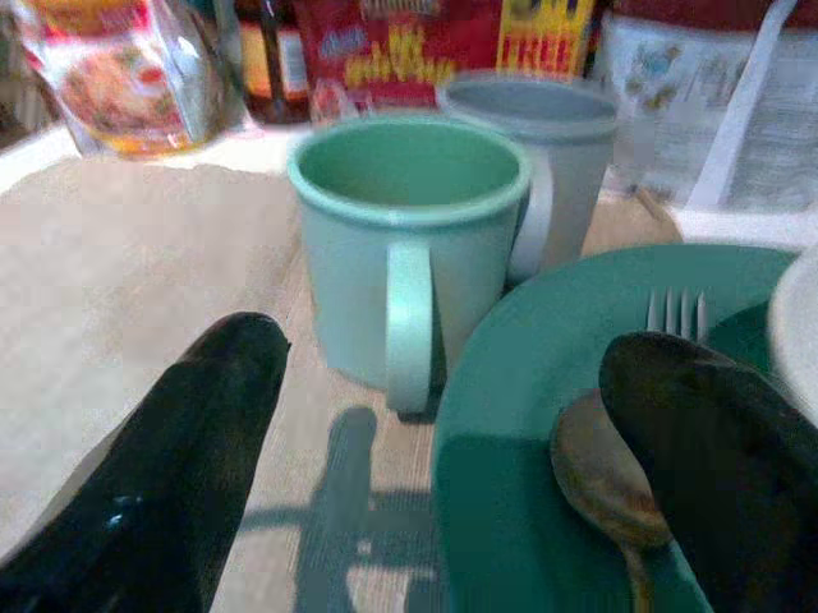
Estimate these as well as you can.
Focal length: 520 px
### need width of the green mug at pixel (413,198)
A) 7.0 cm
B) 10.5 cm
A) 7.0 cm

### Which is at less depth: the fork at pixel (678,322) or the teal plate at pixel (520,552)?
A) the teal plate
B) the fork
A) the teal plate

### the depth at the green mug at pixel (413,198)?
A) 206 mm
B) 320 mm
A) 206 mm

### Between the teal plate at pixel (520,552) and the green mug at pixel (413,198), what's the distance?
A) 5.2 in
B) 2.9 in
A) 5.2 in

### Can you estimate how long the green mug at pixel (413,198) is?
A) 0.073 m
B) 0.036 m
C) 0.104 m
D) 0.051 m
C) 0.104 m

